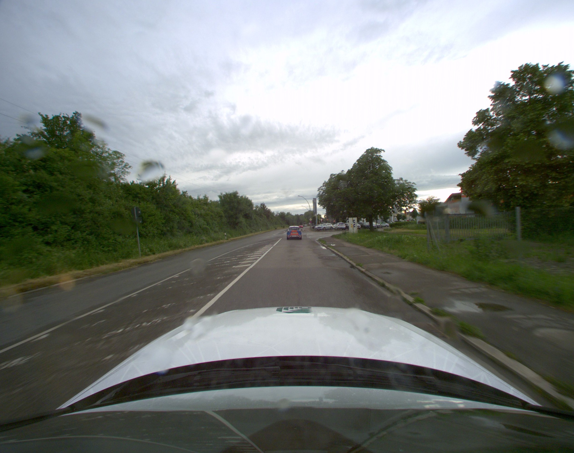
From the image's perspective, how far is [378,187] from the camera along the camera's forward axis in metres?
24.9

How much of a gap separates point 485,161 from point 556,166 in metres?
3.31

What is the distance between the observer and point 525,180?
13.5m

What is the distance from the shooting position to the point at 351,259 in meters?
9.03

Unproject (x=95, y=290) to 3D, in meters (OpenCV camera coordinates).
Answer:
(-5.41, 1.77, 5.93)

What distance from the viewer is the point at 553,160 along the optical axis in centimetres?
1274

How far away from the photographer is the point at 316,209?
60706mm

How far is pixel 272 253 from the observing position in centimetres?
1214

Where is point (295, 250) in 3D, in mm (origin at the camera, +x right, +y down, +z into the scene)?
(251, 1520, 13012)

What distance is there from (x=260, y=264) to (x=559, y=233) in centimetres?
1716

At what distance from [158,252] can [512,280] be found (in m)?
18.0

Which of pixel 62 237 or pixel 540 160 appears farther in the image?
pixel 540 160

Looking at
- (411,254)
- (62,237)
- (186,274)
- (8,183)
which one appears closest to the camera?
(186,274)

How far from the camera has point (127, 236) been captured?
597 inches

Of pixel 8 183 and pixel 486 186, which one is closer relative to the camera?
pixel 8 183

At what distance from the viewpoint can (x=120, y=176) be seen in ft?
60.1

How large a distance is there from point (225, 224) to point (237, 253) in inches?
1111

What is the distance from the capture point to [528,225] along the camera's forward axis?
45.6 ft

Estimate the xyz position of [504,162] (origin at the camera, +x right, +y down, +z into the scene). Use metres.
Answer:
(14.41, -4.20, 14.50)

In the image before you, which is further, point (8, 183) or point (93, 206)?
point (93, 206)

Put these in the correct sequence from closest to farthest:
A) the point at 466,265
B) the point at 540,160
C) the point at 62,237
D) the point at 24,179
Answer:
the point at 466,265 → the point at 62,237 → the point at 24,179 → the point at 540,160

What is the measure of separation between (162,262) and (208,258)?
233 cm

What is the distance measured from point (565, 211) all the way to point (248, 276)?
20351 mm
